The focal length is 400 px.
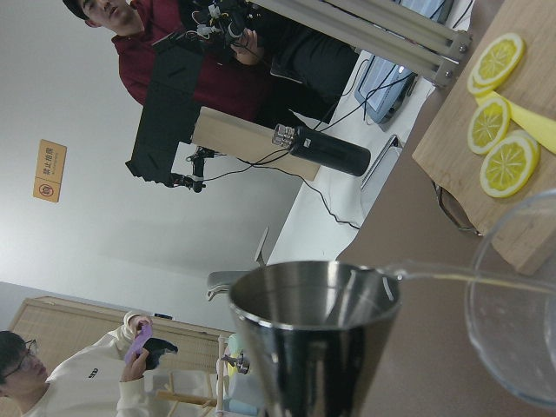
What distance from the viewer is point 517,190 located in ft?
1.155

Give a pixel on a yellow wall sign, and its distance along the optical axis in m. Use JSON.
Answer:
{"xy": [50, 170], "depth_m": 2.504}

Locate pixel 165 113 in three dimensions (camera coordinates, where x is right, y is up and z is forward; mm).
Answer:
(-316, 273, 1133)

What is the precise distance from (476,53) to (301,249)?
32.34 inches

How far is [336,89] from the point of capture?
1.291 m

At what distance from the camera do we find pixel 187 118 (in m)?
1.146

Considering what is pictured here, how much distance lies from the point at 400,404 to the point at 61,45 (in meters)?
2.496

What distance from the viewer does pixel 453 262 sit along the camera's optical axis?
0.433 metres

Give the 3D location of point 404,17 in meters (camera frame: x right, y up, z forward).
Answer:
(0.151, 0.232, 0.485)

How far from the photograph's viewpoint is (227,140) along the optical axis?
1191mm

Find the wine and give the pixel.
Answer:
(433, 273)

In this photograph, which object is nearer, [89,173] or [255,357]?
[255,357]

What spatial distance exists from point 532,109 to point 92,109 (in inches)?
97.00

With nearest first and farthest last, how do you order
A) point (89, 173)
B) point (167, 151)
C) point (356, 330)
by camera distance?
point (356, 330)
point (167, 151)
point (89, 173)

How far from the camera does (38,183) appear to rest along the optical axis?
253.1 centimetres

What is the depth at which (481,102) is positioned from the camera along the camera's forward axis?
0.429 m

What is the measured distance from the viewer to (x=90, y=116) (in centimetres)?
239.7

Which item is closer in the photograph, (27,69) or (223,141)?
(223,141)

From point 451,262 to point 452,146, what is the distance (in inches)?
5.25
